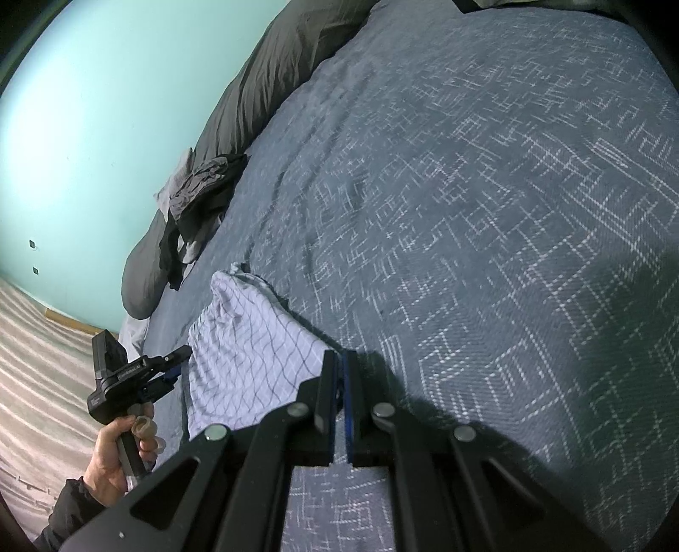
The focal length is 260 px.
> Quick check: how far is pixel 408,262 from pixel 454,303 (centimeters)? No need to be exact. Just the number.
4
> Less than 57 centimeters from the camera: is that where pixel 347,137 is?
Yep
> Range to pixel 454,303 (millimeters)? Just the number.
98
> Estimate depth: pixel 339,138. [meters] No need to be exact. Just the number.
0.25
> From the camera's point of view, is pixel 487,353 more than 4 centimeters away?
Yep
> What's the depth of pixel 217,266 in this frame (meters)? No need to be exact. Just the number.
0.42
